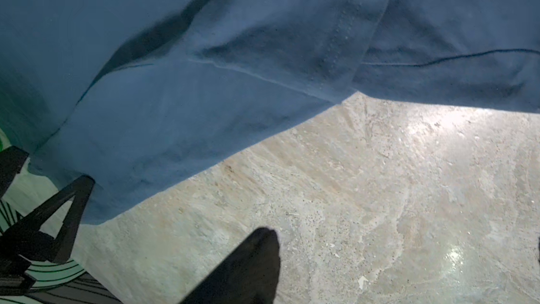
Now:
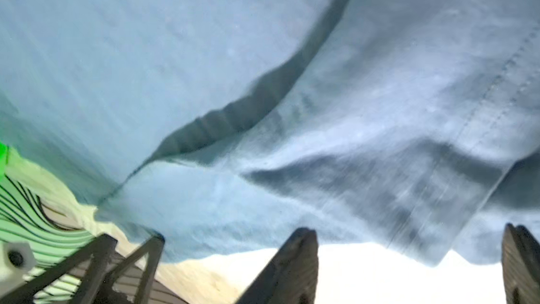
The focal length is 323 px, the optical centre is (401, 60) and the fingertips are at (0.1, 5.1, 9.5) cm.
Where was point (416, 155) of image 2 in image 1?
[328, 13]
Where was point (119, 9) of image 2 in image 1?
out of view
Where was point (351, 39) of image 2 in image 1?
out of view
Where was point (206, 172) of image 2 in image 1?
[157, 70]
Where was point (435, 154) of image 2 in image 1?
[340, 8]
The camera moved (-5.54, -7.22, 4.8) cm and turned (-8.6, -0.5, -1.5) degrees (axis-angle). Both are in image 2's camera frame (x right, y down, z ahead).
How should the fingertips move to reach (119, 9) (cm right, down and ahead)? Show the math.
In image 1: out of view, so can't triangulate
Depth ≈ 13.9 cm
Right of the camera = (x − centre x) × depth ÷ focal length = (119 − 401) × 13.9 ÷ 323 = -12.1 cm
Down from the camera = (y − centre y) × depth ÷ focal length = (9 − 60) × 13.9 ÷ 323 = -2.2 cm
Offset = (right, down, depth) − fingertips = (-12.1, -2.2, 13.9) − (0.1, 5.1, 9.5) = (-12.2, -7.3, 4.4) cm
Between the fingers? no
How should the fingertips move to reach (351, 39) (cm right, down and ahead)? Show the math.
In image 1: out of view, so can't triangulate
Depth ≈ 9.4 cm
Right of the camera = (x − centre x) × depth ÷ focal length = (351 − 401) × 9.4 ÷ 323 = -1.5 cm
Down from the camera = (y − centre y) × depth ÷ focal length = (39 − 60) × 9.4 ÷ 323 = -0.6 cm
Offset = (right, down, depth) − fingertips = (-1.5, -0.6, 9.4) − (0.1, 5.1, 9.5) = (-1.6, -5.7, -0.1) cm
Between the fingers? no
